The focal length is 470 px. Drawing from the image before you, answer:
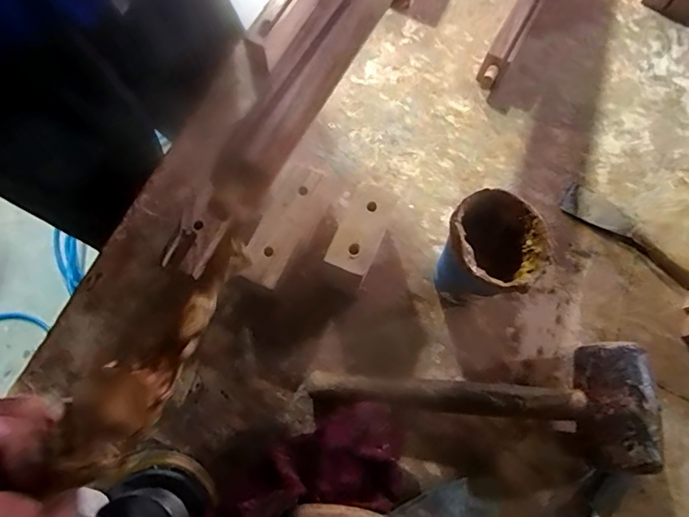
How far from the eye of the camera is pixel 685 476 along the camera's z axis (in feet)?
1.498

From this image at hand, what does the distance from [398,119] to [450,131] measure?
0.210 feet

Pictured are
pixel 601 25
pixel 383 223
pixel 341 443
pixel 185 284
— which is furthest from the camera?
pixel 601 25

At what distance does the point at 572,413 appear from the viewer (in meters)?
0.427

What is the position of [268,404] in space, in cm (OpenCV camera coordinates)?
(-7.3, 14.1, 45.2)

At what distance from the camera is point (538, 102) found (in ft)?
1.924

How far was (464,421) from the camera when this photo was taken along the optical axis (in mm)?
460

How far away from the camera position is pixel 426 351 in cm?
48.2

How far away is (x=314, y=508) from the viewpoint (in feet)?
1.171

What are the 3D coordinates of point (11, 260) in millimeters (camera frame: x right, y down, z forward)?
(-886, 6, 1248)

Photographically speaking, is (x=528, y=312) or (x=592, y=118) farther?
(x=592, y=118)

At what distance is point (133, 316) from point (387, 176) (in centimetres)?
31.2

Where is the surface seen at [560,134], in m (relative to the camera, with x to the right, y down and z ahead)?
(0.264, -0.152, 0.574)

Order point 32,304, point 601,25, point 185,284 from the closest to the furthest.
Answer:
point 185,284 → point 601,25 → point 32,304

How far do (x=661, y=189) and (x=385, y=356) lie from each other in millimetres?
374

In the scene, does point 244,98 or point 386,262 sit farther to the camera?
point 244,98

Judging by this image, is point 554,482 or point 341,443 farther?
point 554,482

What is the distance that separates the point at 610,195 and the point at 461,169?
0.173m

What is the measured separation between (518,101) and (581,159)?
0.340ft

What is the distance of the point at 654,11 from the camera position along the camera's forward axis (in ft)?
2.102

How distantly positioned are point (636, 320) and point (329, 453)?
359mm

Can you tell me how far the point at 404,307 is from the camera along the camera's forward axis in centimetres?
49.9

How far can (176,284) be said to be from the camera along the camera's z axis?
0.486 metres
